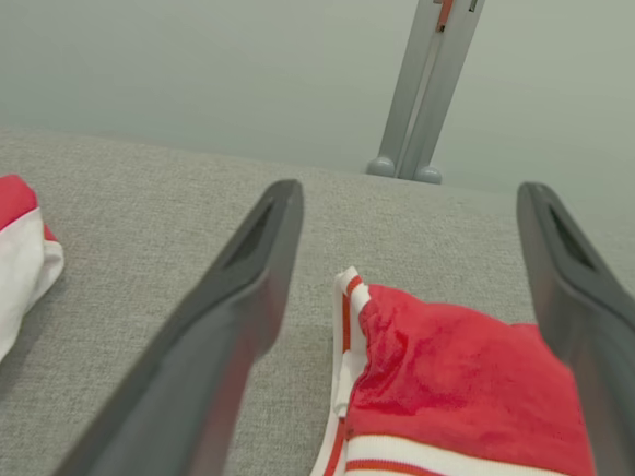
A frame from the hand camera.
Need to know the nearer one: the spot at pixel (493, 441) or the spot at pixel (127, 35).
Options: the spot at pixel (493, 441) | the spot at pixel (127, 35)
the spot at pixel (493, 441)
Which one's further back, the spot at pixel (294, 92) or the spot at pixel (18, 274)?
Options: the spot at pixel (294, 92) | the spot at pixel (18, 274)
the spot at pixel (294, 92)
What's the depth to the spot at pixel (144, 83)?
Options: 14 in | 100 in | 27 in | 52 in
27 in
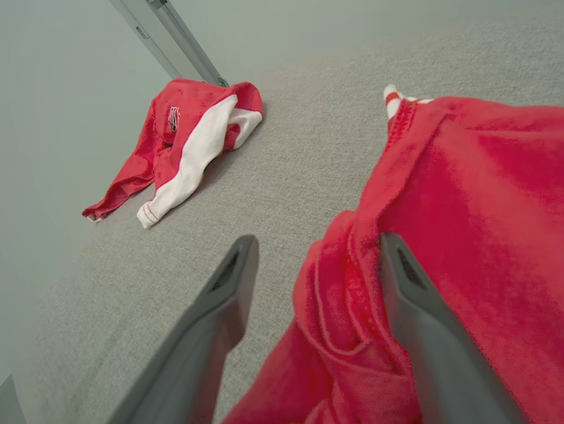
Need to know the nearer one: the spot at pixel (344, 10) or the spot at pixel (190, 375).
Options: the spot at pixel (190, 375) | the spot at pixel (344, 10)
the spot at pixel (190, 375)
Which one's further back, the spot at pixel (3, 38) or the spot at pixel (437, 39)?
Options: the spot at pixel (437, 39) | the spot at pixel (3, 38)
the spot at pixel (3, 38)
What's the depth to the spot at pixel (34, 173)?
Options: 57 in | 33 in | 163 in | 96 in
33 in
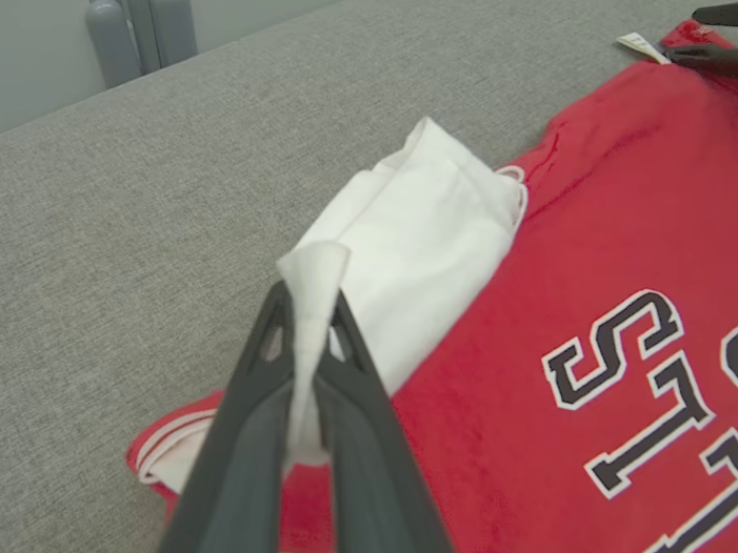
Need to know the nearer one: the spot at pixel (547, 424) or the spot at pixel (509, 50).
Options: the spot at pixel (547, 424) | the spot at pixel (509, 50)
the spot at pixel (547, 424)
Which one's further back, the spot at pixel (621, 94) or the spot at pixel (213, 265)?
Options: the spot at pixel (621, 94) | the spot at pixel (213, 265)
the spot at pixel (621, 94)
What's the depth to the spot at pixel (549, 274)?
Options: 9 in | 14 in | 6 in
9 in
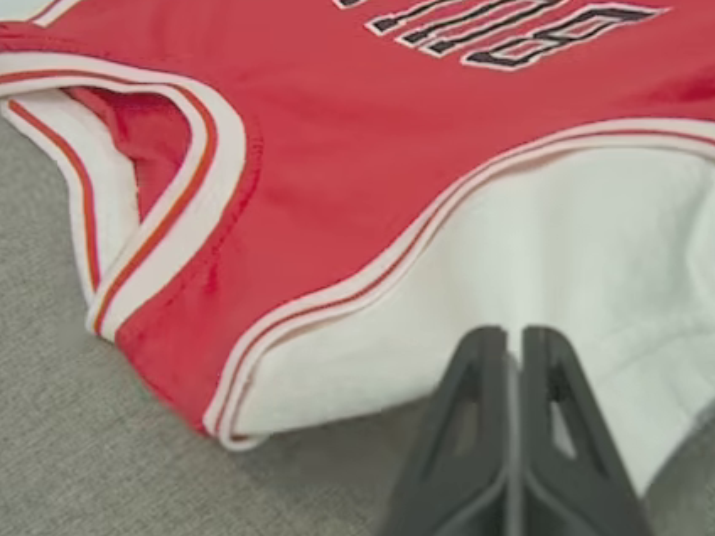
Need to know the nearer one: the spot at pixel (381, 316) or the spot at pixel (376, 442).
Options: the spot at pixel (381, 316) | the spot at pixel (376, 442)
the spot at pixel (381, 316)
Which one's further back, the spot at pixel (152, 432) or the spot at pixel (90, 145)?
Options: the spot at pixel (90, 145) | the spot at pixel (152, 432)
the spot at pixel (90, 145)
What's the depth to the spot at pixel (695, 160)?
Options: 4 in | 15 in | 7 in | 29 in
7 in
